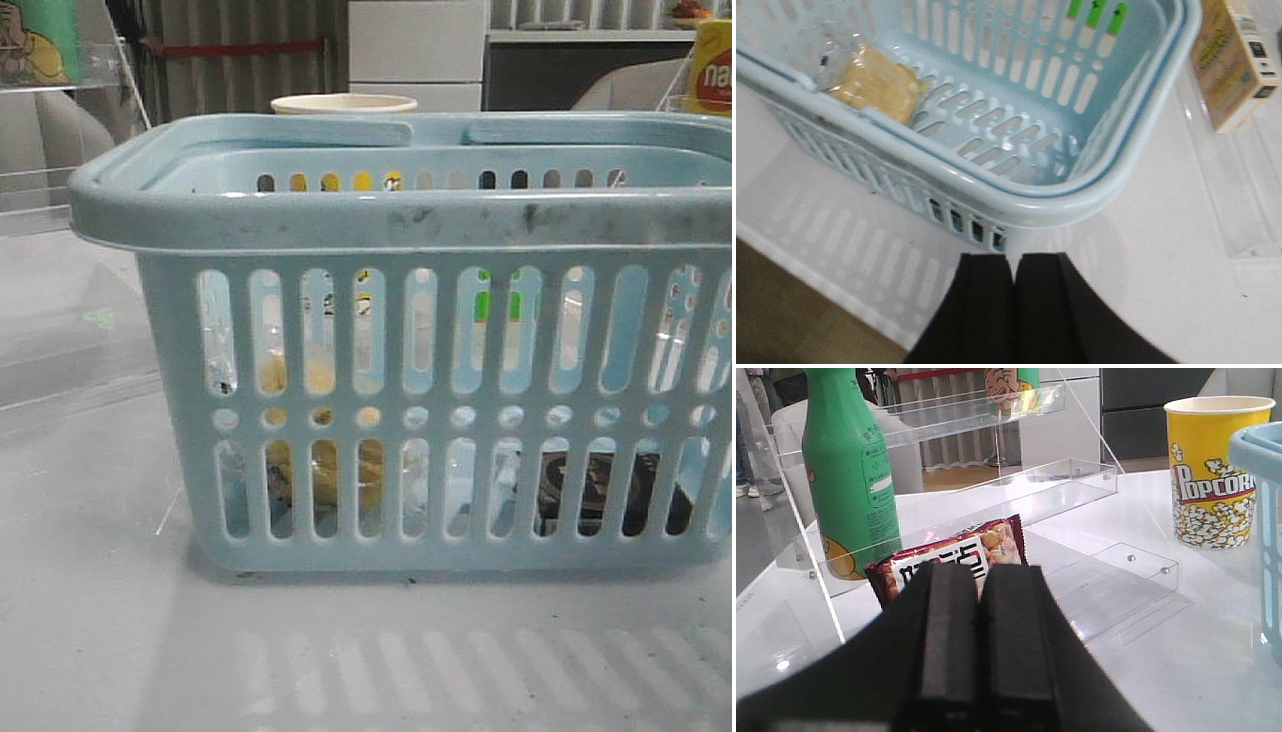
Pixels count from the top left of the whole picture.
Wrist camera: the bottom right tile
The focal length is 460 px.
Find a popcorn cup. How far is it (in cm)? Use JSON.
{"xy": [1211, 469], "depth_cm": 53.7}
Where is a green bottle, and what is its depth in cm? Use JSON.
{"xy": [847, 466], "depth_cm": 35.3}
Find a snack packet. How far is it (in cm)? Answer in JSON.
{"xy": [952, 554], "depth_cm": 36.9}
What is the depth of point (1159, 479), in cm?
86.1
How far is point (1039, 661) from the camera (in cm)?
7.6
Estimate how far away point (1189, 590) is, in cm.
49.5
